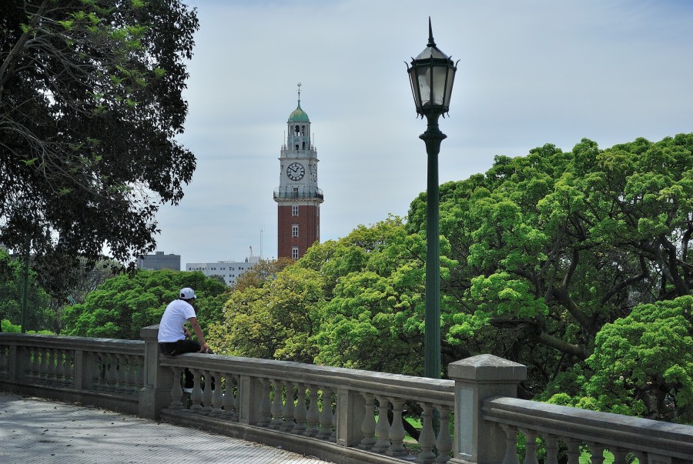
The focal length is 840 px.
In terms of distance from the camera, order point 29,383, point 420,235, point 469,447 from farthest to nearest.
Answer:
point 420,235, point 29,383, point 469,447

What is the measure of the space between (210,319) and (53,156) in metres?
38.6

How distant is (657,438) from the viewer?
5.18 metres

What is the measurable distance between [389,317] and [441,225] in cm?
407

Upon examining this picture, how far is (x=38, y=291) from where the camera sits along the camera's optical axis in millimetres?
73875

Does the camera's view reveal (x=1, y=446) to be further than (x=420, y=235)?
No

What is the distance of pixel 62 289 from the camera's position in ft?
72.0

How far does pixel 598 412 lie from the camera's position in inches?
240

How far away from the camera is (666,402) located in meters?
28.1

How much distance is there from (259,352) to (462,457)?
40466mm

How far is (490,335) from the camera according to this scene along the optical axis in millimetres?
31125

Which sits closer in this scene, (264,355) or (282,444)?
(282,444)

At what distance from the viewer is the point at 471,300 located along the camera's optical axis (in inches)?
1219

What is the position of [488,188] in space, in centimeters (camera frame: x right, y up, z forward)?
(596, 184, 3519)

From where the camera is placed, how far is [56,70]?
18.1m

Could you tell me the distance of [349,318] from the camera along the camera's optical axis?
34625mm

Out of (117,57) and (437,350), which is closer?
(437,350)

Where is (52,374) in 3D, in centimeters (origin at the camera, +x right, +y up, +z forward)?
(-505, -245, 1441)

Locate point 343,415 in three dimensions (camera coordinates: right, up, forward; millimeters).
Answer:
(-28, -1891, 8617)

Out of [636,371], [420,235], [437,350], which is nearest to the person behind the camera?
[437,350]

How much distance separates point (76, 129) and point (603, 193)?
19.1 metres

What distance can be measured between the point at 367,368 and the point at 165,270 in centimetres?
2850

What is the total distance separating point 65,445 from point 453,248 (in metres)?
23.7
